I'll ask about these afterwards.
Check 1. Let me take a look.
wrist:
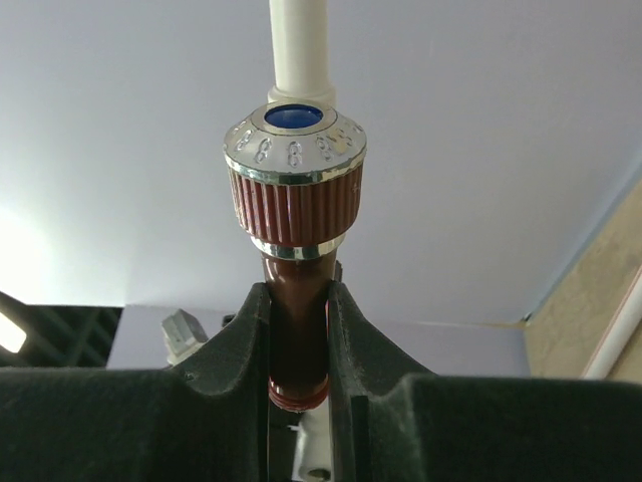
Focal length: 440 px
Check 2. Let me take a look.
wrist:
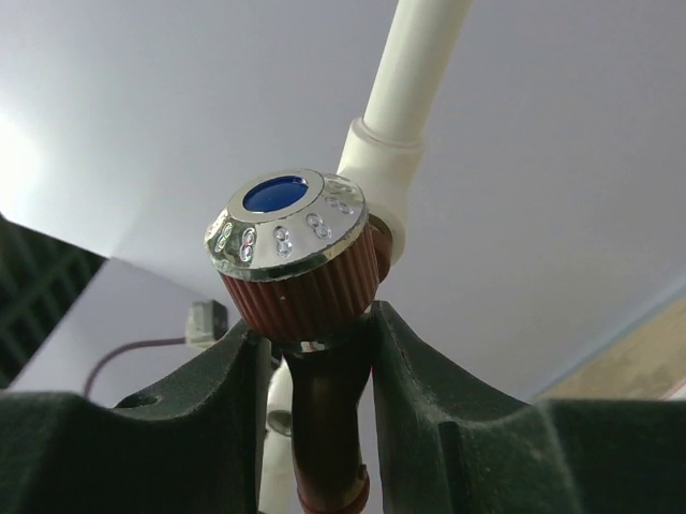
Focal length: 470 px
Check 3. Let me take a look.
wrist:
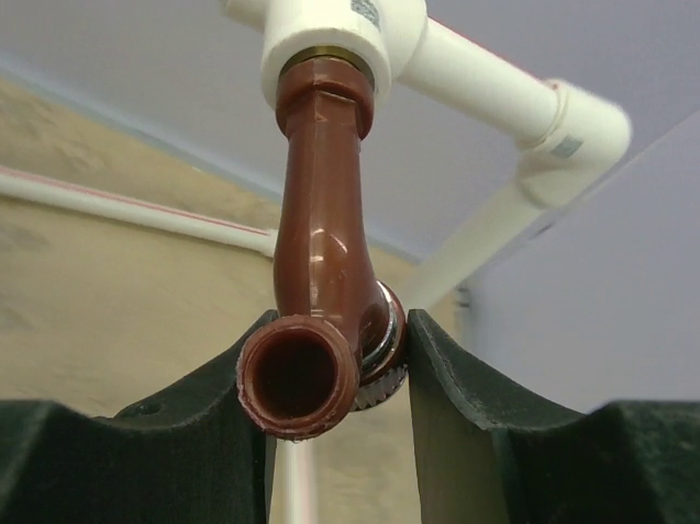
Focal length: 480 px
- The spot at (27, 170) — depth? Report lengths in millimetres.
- 482 mm
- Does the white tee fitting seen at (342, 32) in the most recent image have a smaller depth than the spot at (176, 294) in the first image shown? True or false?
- true
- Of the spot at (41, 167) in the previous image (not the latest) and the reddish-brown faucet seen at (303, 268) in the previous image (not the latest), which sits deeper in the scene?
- the spot at (41, 167) in the previous image (not the latest)
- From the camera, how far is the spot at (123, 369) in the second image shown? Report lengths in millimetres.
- 877 mm
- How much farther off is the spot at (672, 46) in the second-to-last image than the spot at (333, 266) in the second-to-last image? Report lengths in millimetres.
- 311 mm
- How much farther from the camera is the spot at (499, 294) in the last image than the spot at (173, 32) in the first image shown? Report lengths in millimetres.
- 262 mm
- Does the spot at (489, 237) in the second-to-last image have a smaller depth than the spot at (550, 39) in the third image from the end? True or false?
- false
